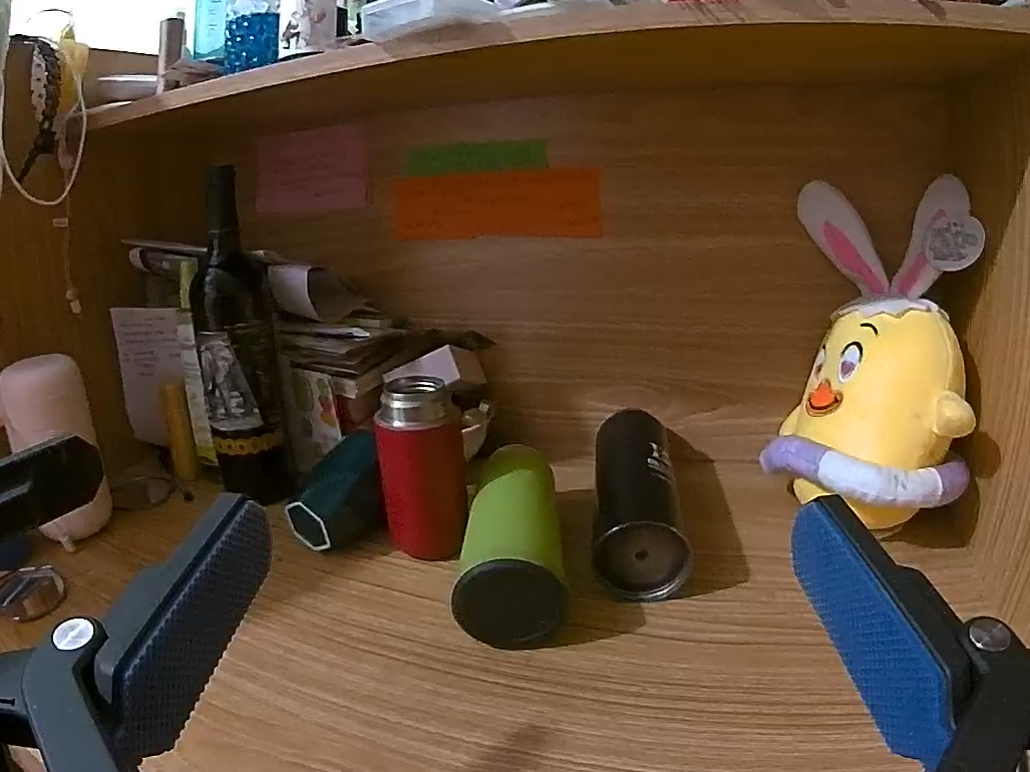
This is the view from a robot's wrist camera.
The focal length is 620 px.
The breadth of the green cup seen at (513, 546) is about 0.06 m.
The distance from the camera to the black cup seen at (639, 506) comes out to 0.38 m.
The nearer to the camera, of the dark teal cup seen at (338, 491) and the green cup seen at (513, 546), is the green cup.
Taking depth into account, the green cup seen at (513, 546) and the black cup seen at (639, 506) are 0.09 m apart.
